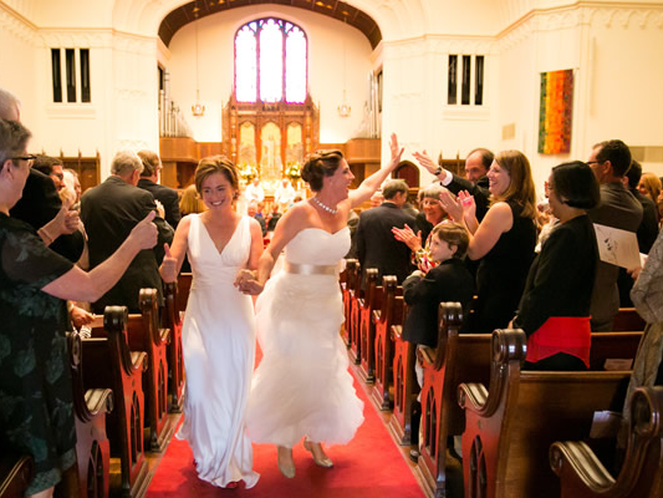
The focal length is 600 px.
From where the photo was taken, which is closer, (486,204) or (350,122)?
(486,204)

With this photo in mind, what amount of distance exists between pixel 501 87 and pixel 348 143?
16.8 ft

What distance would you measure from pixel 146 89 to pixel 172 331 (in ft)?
44.7

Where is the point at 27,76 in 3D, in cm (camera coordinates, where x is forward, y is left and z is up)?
(1490, 763, 433)

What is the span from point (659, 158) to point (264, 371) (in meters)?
12.7

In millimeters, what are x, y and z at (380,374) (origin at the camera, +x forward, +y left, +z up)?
(4789, -389, -1004)

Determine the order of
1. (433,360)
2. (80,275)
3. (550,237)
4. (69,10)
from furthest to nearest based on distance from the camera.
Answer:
1. (69,10)
2. (433,360)
3. (550,237)
4. (80,275)

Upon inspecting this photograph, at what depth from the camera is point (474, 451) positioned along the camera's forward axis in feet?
8.44

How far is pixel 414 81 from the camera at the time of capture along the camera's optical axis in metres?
16.6

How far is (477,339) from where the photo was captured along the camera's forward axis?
293cm

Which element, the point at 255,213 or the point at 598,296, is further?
the point at 255,213

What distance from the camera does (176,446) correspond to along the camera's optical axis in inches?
151

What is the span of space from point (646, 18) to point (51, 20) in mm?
14377

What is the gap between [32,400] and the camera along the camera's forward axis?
177cm

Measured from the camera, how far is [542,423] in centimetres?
226

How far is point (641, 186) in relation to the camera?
5.53 metres

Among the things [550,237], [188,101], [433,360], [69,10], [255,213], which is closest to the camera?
[550,237]

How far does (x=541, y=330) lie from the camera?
2.56 meters

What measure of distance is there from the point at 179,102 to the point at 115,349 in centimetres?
1866

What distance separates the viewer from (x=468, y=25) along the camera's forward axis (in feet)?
52.9

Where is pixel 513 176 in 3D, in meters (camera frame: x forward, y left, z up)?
(3.24, -0.98, 0.39)

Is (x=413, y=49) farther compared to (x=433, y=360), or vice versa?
(x=413, y=49)

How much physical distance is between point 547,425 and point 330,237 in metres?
1.53
